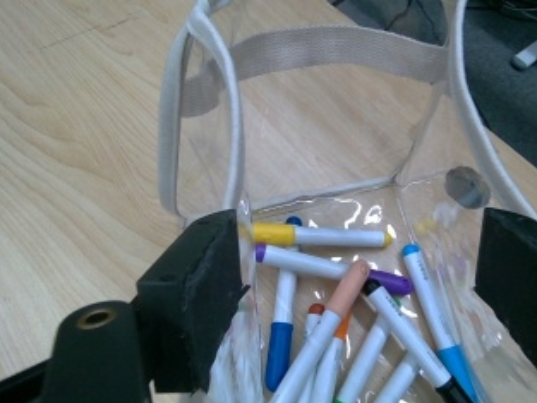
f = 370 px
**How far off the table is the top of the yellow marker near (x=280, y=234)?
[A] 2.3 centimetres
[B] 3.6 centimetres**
[B] 3.6 centimetres

